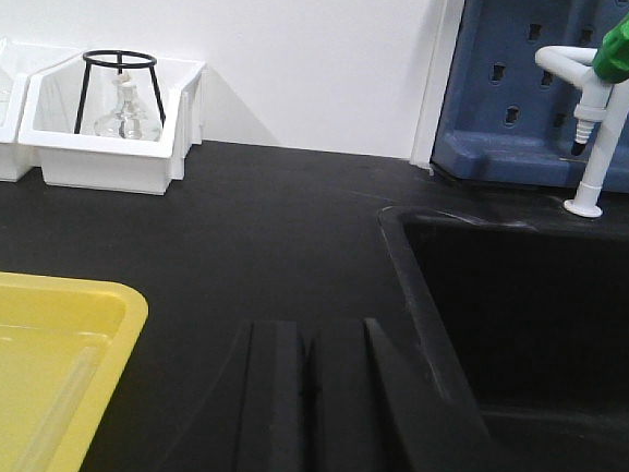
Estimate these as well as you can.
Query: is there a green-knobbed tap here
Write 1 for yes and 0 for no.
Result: 1
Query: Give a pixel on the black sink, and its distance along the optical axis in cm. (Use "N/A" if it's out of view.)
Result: (524,330), 68.3 centimeters
